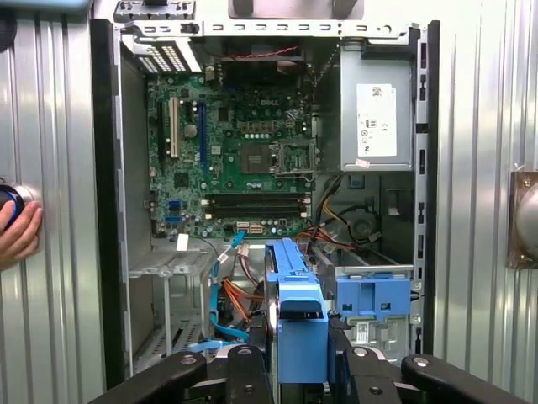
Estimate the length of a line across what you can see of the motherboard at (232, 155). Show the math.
Actual span ~ 24.4 cm
Edge pixels: (150, 155), (316, 155)
Span in the image = 316 - 150 = 166 px
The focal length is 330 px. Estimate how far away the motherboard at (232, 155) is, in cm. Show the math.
Depth = focal length * actual span / span in the image = 330 * 24.4 / 166 = 48.5 cm
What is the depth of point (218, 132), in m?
0.49
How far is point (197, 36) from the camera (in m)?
0.34
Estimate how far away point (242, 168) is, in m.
0.49
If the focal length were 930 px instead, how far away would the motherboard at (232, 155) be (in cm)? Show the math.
Depth = focal length * actual span / span in the image = 930 * 24.4 / 166 = 136.7 cm
